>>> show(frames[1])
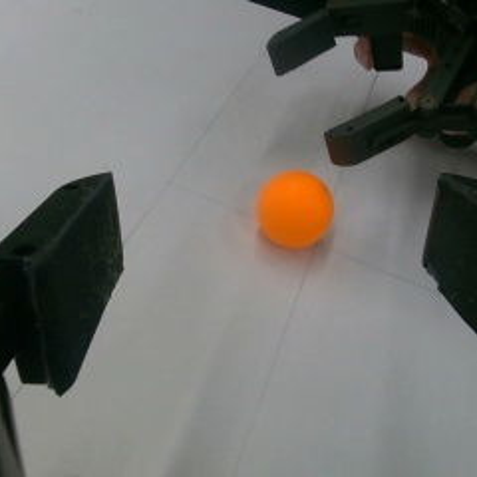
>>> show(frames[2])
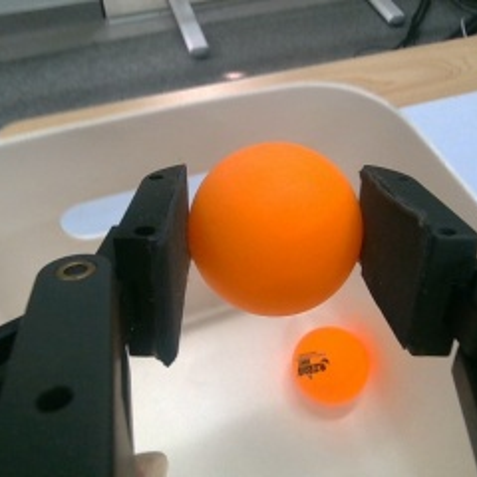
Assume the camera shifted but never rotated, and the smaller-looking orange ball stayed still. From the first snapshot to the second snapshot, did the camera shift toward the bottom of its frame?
no
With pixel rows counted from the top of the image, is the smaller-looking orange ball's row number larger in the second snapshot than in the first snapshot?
yes
